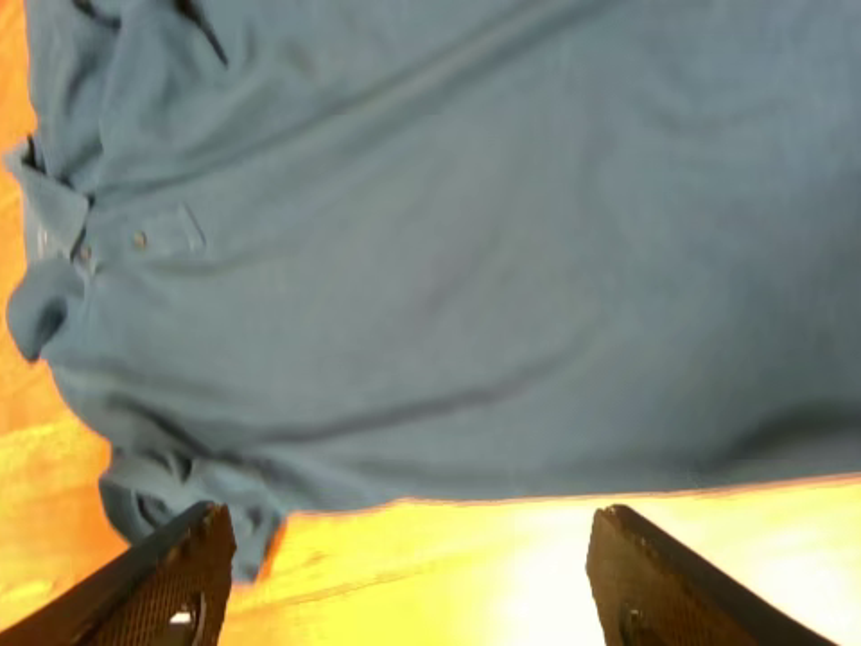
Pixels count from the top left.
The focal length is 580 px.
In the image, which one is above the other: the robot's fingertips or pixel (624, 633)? In the image, the robot's fingertips are above pixel (624, 633).
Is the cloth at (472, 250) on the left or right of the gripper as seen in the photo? I'd say right.
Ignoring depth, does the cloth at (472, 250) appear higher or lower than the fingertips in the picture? The cloth at (472, 250) is higher in the picture.
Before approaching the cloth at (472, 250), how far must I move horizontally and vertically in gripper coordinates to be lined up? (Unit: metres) Move 0.037 m right and 0.038 m down.
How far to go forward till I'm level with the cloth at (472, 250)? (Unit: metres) Approximately 0.270 m.
